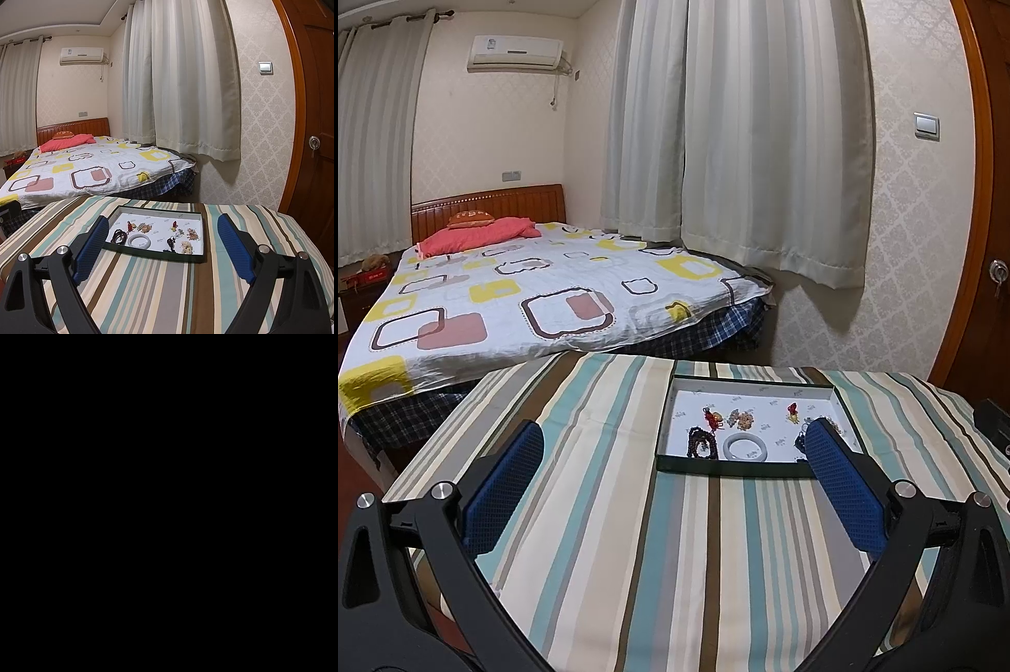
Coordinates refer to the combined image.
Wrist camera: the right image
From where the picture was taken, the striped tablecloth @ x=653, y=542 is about 319 mm away.
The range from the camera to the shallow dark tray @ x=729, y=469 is 411 mm.
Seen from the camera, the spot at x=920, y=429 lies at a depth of 478 mm.
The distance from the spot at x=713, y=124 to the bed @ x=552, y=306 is 959 mm.
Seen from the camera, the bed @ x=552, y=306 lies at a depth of 866 mm.
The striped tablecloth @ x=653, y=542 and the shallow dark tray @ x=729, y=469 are 148 mm apart.
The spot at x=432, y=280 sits 1077 mm from the camera.
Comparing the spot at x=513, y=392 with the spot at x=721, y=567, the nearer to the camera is the spot at x=721, y=567.
